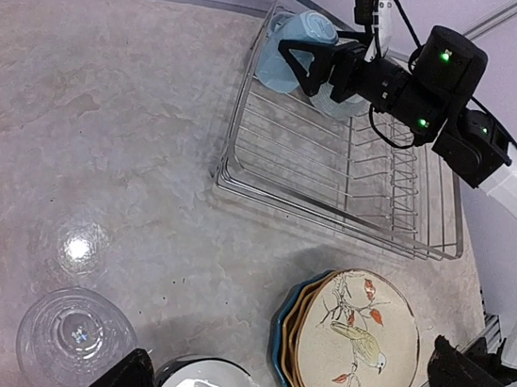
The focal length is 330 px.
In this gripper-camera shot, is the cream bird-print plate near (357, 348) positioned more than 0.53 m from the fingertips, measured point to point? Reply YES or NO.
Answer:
NO
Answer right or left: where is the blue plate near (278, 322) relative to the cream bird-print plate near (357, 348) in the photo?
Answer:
left
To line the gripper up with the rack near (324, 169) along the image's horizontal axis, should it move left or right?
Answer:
right
